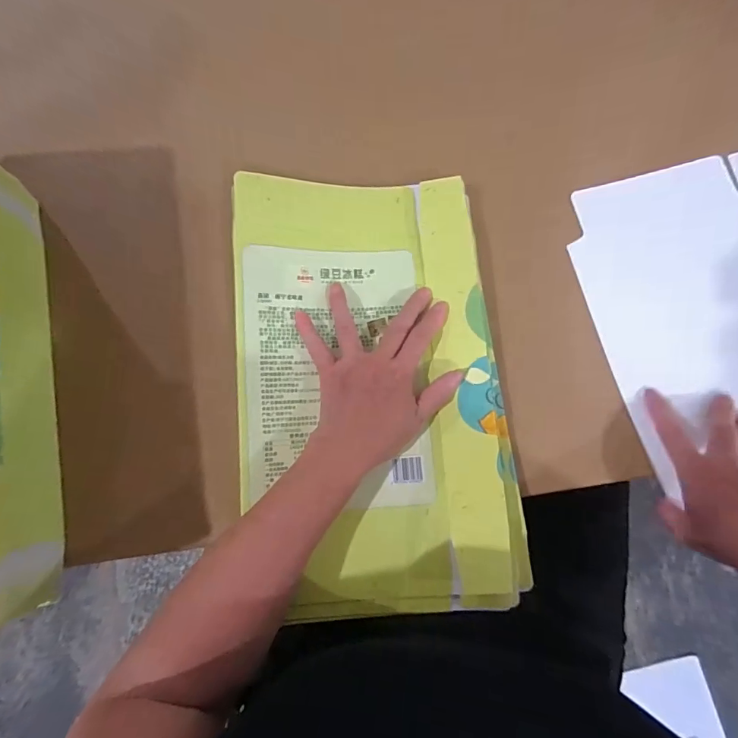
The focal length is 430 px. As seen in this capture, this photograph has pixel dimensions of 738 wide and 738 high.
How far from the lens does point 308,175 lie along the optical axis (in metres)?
0.484

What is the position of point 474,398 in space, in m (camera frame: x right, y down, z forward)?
(0.095, 0.026, 0.386)

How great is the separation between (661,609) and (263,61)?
1303 millimetres

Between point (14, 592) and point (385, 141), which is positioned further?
point (385, 141)

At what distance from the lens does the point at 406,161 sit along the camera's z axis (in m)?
0.512

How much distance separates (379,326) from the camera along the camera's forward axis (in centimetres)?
41.3

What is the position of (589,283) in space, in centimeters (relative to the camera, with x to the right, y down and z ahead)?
(21.9, -8.4, 43.0)

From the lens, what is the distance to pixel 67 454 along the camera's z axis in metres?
0.391

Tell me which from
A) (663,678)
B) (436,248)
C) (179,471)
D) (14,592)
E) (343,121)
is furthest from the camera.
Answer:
(663,678)

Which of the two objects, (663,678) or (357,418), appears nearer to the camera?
(357,418)

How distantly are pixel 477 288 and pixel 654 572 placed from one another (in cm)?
99.9

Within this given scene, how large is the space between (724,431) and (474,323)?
0.237 m

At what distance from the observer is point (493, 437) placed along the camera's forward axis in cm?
37.3

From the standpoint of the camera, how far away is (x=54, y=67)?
705mm

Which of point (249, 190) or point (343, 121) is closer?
point (249, 190)

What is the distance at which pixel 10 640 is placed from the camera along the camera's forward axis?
38.97 inches

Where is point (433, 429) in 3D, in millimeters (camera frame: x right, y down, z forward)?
(59, 55, 388)

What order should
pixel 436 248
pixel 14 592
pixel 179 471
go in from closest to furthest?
pixel 14 592 → pixel 179 471 → pixel 436 248

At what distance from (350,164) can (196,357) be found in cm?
27.6

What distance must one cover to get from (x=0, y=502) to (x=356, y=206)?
381 millimetres

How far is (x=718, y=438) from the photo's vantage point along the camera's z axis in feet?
1.217

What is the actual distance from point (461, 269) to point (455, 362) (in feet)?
0.295

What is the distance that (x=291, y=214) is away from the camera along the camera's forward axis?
41.1cm
